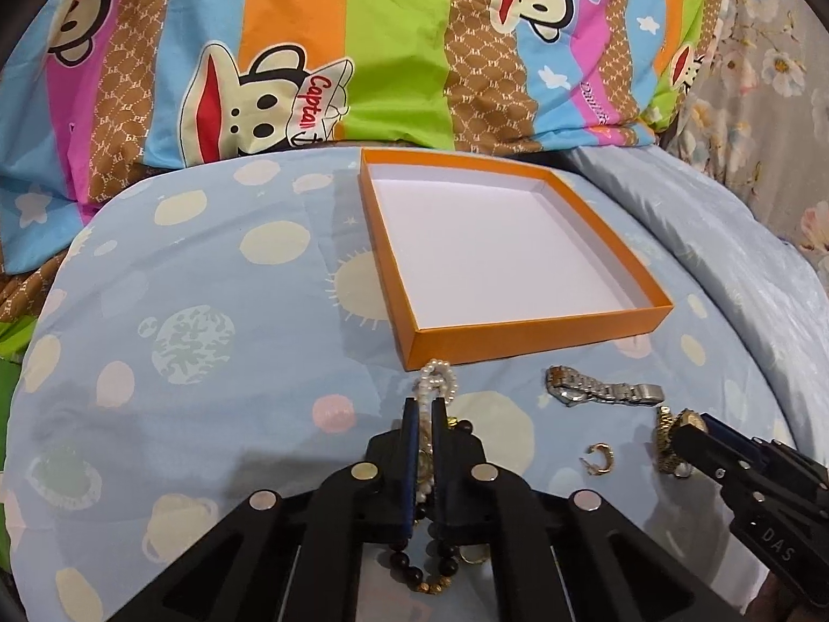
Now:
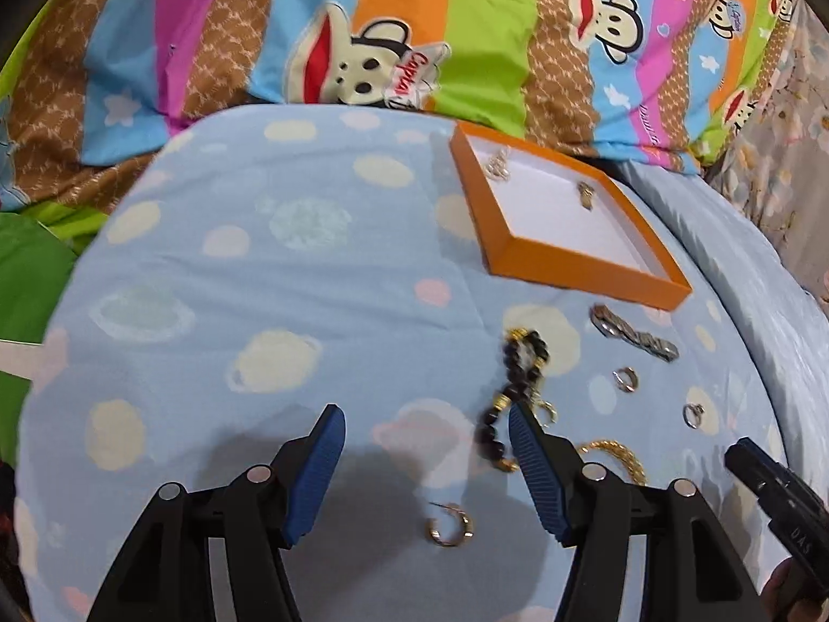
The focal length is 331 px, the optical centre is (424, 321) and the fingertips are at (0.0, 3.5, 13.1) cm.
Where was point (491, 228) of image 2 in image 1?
[399, 308]
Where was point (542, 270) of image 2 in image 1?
[473, 349]
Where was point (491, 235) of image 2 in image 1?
[400, 317]
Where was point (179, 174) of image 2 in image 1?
[74, 292]
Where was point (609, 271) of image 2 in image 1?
[566, 325]
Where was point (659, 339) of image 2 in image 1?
[639, 385]
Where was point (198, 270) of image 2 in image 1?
[95, 424]
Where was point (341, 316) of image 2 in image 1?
[229, 468]
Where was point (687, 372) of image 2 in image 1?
[676, 409]
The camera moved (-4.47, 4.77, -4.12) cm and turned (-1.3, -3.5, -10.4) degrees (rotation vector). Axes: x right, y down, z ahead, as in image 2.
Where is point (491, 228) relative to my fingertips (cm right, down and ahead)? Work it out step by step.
Match in image 1: (399, 308)
Lens distortion: small
Corrected for the turn = (399, 308) rotated by (1.3, 3.5, 10.4) degrees = (423, 298)
Disparity in y = 298 - 228 = 70 px
Pixels from centre = 298 - 321 = -23 px
Depth = (focal length * move down - pixels from centre * move ahead) / disparity = (331 * 4.77 - (-23) * (-4.12)) / 70 = (1578.87 - 94.76) / 70 = 1484.11 / 70 = 21.2 cm
Right of the camera ~ 4.5 cm
Down from the camera ~ -6.2 cm
From the fingertips = (right, down, depth) - fingertips = (4.5, -6.2, 21.2) - (0.0, 3.5, 13.1) = (4.5, -9.7, 8.1) cm
Between the fingers? no
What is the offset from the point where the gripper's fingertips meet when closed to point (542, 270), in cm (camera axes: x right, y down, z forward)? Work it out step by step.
Match in image 1: (473, 349)
Lens distortion: small
Corrected for the turn = (473, 349) rotated by (1.3, 3.5, 10.4) degrees = (488, 352)
Disparity in y = 352 - 270 = 82 px
Pixels from centre = 352 - 321 = 31 px
Depth = (focal length * move down - pixels from centre * move ahead) / disparity = (331 * 4.77 - 31 * (-4.12)) / 82 = (1578.87 - (-127.72)) / 82 = 1706.59 / 82 = 20.8 cm
Right of the camera ~ 7.9 cm
Down from the camera ~ -3.4 cm
From the fingertips = (right, down, depth) - fingertips = (7.9, -3.4, 20.8) - (0.0, 3.5, 13.1) = (7.9, -6.9, 7.7) cm
Between the fingers? no
